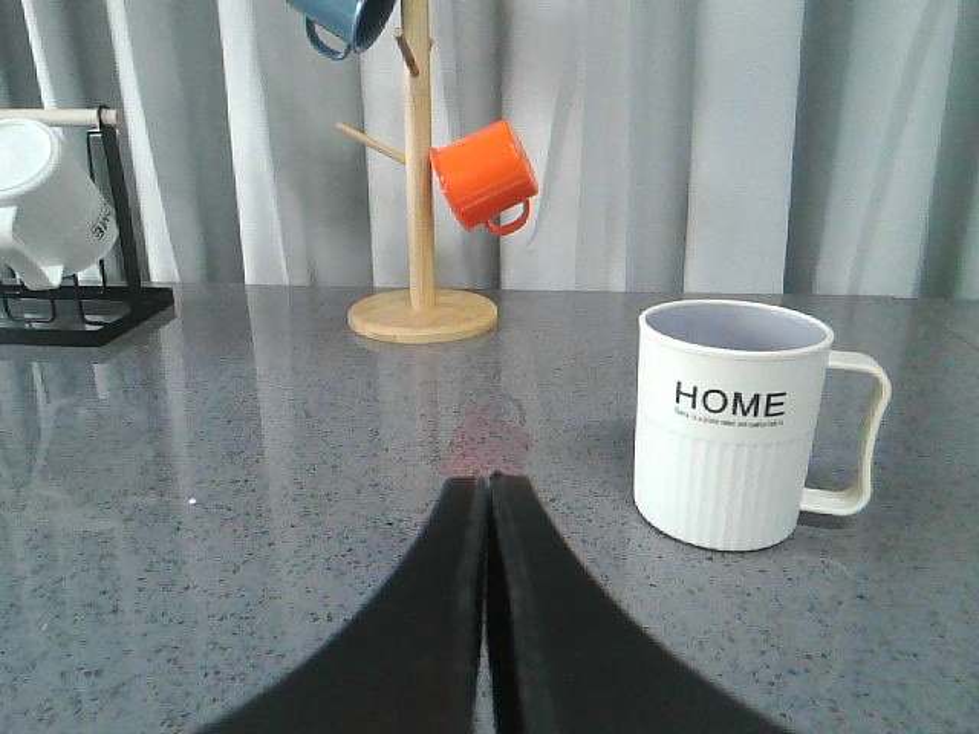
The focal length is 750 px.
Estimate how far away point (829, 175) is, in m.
0.705
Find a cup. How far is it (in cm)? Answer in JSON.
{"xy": [731, 370], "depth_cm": 30.8}
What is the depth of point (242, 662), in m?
0.278
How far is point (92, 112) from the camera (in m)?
0.599
